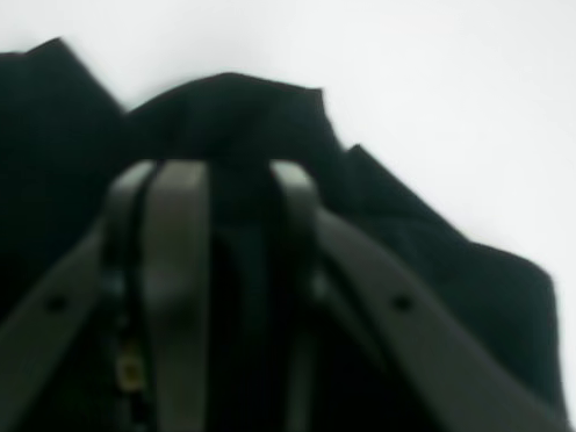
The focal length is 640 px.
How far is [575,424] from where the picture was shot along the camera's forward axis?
0.859ft

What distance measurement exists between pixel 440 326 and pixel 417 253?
139mm

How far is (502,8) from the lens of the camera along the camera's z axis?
33.7 centimetres

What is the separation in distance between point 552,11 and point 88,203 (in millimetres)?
269

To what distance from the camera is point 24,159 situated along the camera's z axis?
19.8 cm

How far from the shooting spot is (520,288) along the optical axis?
22.3cm

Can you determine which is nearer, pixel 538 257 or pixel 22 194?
pixel 22 194

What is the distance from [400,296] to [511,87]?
259mm

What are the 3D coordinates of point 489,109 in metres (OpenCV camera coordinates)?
(0.093, -0.049, 0.309)

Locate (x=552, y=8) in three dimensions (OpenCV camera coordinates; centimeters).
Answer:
(13.6, -10.7, 34.9)

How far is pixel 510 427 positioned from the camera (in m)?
0.065

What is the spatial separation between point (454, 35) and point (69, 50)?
0.185 meters

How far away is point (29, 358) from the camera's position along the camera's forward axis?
7.3cm

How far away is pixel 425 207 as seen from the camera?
0.871ft

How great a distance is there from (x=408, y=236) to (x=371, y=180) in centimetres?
4.5

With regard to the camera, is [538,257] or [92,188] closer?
[92,188]

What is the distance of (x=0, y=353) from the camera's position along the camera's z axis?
7.4cm

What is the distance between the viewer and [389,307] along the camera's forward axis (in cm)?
8.5

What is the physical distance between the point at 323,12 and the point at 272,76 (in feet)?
0.151

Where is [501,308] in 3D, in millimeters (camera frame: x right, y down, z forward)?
(70, 31, 219)
